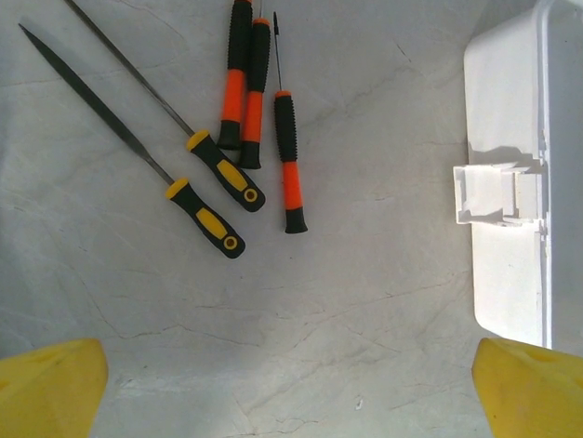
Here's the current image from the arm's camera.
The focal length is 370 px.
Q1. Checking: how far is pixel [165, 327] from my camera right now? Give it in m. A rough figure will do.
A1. 0.24 metres.

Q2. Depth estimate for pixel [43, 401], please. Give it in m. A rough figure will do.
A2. 0.07 metres.

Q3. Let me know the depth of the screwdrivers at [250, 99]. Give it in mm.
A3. 232 millimetres.

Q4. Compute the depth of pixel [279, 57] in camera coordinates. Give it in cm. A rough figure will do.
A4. 25 centimetres.

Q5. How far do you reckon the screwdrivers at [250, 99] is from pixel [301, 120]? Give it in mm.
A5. 41 millimetres.

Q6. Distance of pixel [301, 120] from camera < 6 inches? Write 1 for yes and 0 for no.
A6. 0

